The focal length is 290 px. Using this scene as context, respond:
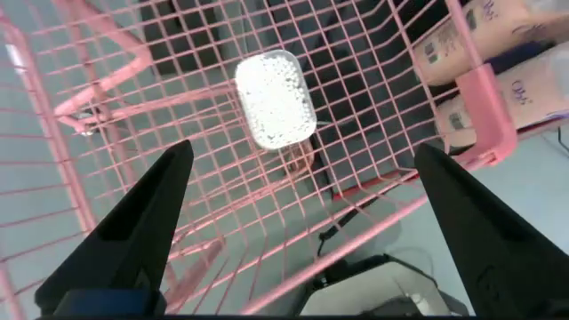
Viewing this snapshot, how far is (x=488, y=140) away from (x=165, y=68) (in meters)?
0.861

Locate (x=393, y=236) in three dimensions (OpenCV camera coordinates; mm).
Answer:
(328, 219, 873)

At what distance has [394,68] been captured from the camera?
1.561 feet

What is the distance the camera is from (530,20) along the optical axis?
29.7 cm

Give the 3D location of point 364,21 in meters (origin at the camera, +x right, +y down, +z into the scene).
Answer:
(0.132, -0.232, 0.477)

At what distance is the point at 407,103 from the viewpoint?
1.541ft

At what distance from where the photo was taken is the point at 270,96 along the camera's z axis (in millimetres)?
264

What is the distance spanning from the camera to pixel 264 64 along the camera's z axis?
27.1 centimetres

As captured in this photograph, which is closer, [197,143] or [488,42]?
[488,42]

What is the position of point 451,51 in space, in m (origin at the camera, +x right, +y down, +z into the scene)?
(0.217, -0.146, 0.377)

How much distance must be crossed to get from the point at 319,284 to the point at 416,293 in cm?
25.5

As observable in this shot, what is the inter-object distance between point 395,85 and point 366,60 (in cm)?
6.2

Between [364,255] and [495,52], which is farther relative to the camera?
[364,255]

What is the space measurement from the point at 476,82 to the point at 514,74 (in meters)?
0.124

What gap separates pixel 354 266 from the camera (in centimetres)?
79.7

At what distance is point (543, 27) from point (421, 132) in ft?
0.619

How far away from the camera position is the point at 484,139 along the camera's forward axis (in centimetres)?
25.5

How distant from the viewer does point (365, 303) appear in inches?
29.06

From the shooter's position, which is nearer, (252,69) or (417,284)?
(252,69)

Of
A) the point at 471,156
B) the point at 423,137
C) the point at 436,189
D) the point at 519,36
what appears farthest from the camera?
the point at 423,137

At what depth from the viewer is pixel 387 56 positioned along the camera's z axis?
0.477m

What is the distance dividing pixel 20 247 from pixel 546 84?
113.5cm

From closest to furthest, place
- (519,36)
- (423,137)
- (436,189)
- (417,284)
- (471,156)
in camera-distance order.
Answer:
(436,189) < (471,156) < (519,36) < (423,137) < (417,284)
